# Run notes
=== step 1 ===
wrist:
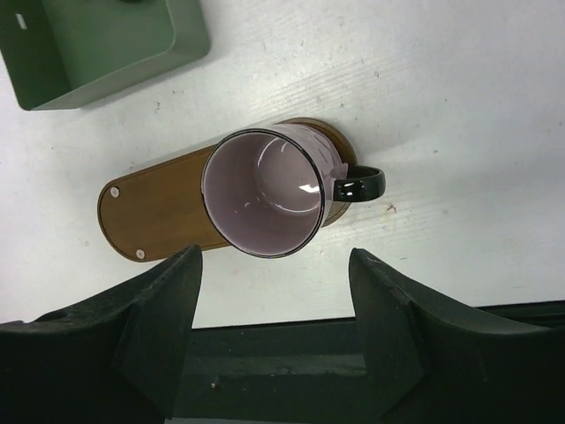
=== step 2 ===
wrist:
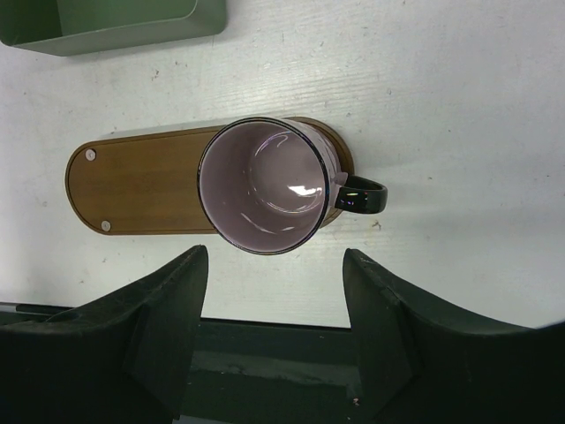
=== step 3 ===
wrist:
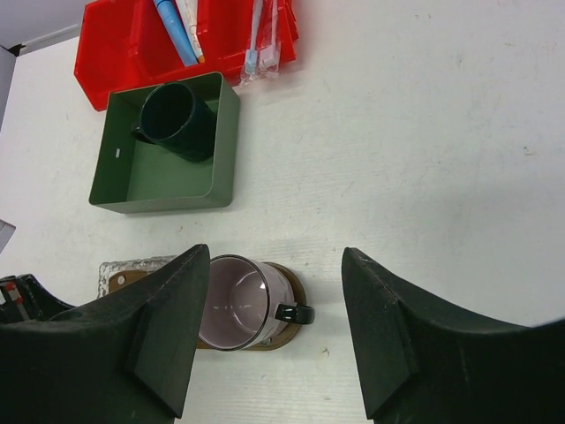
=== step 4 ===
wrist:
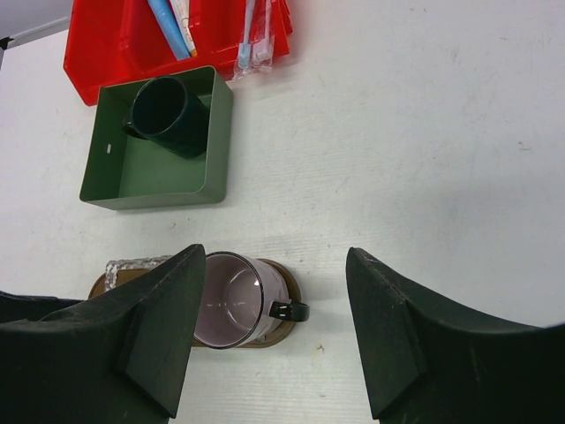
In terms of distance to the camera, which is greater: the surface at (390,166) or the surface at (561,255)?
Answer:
surface at (390,166)
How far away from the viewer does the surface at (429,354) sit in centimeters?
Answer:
7
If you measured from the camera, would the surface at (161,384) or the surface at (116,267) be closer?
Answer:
surface at (161,384)
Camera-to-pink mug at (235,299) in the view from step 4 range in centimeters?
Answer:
41
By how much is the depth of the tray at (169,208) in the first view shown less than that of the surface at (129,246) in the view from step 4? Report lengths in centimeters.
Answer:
15
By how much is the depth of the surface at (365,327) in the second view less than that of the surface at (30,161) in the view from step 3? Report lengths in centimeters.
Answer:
56
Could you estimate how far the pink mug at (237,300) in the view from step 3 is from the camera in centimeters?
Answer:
41
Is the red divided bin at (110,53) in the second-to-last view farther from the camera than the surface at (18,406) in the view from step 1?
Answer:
yes
